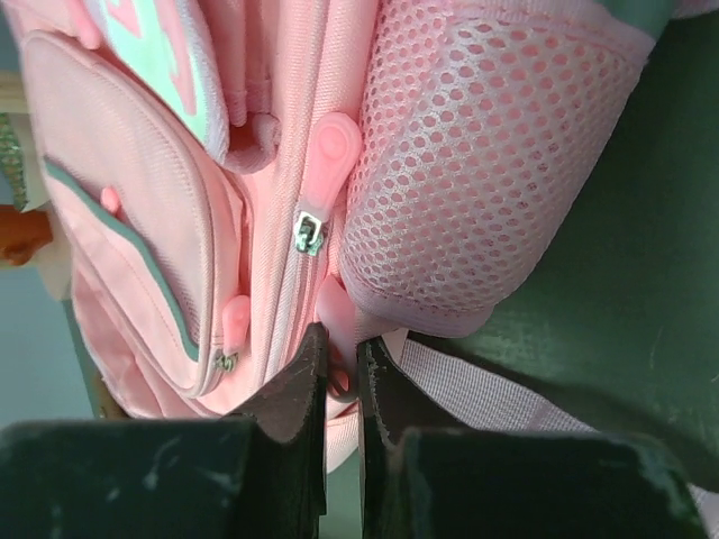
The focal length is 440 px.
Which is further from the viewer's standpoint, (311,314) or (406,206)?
(311,314)

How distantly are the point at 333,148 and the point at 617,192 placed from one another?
3.11 inches

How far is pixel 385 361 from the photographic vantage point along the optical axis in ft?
0.36

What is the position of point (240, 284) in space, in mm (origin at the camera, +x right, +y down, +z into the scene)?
(-49, 5, 182)

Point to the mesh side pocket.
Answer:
[494, 168]

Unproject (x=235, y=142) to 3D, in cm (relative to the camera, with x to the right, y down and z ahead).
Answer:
(-3.7, -3.9, 13.0)

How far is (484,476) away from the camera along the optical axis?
0.106 ft

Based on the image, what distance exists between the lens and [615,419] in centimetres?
13.5

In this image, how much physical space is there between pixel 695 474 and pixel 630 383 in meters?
0.03

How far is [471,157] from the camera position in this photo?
0.09 m

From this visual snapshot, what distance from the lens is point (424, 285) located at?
0.11m

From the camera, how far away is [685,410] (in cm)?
12.1

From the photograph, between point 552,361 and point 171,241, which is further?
point 171,241

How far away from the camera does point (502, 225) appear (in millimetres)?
97

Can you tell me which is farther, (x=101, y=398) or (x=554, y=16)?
(x=101, y=398)

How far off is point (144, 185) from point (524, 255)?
16.8cm

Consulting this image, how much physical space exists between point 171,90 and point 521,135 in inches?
4.28

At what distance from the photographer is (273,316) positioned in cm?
15.5
